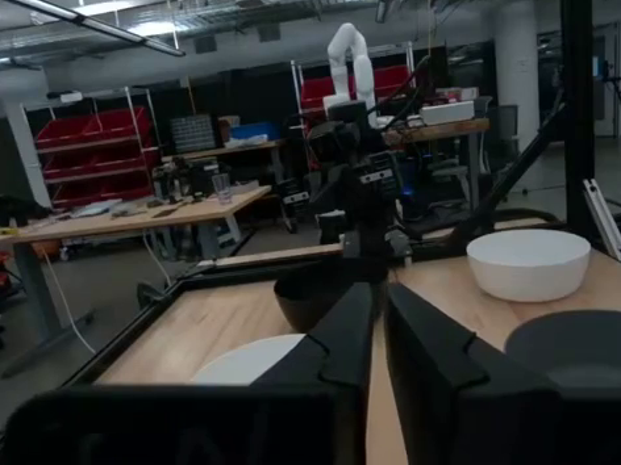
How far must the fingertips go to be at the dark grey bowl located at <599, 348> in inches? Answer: approx 14.6 in
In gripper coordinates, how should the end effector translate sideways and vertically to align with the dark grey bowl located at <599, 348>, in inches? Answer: 8.8 in right and 7.1 in down
